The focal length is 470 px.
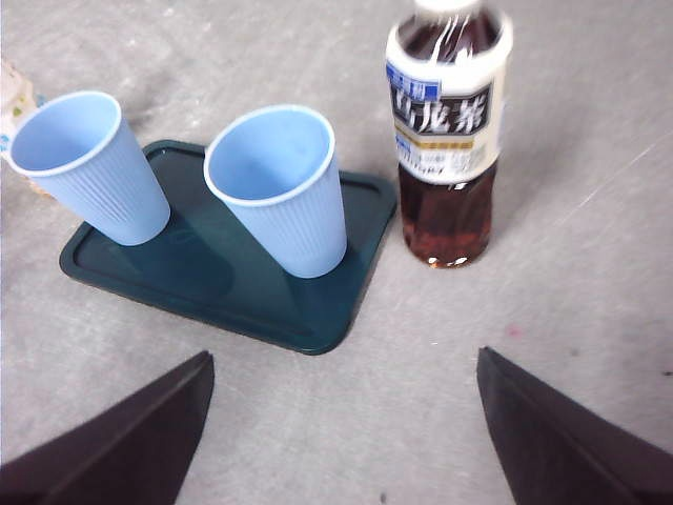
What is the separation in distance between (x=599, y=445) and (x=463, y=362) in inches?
9.42

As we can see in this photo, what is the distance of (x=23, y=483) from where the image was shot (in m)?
0.068

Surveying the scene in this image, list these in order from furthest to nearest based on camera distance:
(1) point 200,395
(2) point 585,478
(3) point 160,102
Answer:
(3) point 160,102 > (1) point 200,395 > (2) point 585,478

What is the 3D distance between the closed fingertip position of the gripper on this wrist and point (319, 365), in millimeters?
211

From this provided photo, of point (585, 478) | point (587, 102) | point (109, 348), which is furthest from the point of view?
point (587, 102)

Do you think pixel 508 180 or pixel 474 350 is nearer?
pixel 474 350

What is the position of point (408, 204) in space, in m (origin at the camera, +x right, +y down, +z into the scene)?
(0.041, -0.030, 0.308)

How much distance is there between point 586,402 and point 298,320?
19.2 centimetres

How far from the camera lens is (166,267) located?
392mm

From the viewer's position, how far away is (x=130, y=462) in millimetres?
84

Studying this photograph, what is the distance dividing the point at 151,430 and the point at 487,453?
0.785ft

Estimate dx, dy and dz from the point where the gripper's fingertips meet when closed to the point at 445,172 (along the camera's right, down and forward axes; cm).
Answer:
(5.2, -7.2, 12.8)

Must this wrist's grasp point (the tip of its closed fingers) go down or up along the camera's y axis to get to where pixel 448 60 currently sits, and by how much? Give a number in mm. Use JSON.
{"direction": "up", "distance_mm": 111}

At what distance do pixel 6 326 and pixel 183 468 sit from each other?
0.378m

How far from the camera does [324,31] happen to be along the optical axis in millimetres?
535

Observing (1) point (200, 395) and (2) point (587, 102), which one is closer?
(1) point (200, 395)

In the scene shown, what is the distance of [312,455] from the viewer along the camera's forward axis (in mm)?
297

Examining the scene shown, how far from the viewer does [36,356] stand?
1.221 ft

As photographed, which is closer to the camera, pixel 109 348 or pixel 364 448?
pixel 364 448

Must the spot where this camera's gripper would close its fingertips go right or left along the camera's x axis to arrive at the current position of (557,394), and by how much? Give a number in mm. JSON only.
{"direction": "right", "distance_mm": 42}

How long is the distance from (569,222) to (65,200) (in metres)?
0.369

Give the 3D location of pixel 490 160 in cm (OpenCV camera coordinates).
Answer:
(7.8, -4.9, 25.4)

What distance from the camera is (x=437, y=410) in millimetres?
297

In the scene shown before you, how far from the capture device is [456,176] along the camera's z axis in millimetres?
253

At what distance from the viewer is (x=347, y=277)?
35.4 cm

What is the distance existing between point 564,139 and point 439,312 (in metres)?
0.187

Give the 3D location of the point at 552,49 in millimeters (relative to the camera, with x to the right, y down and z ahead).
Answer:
(196, -190, 451)
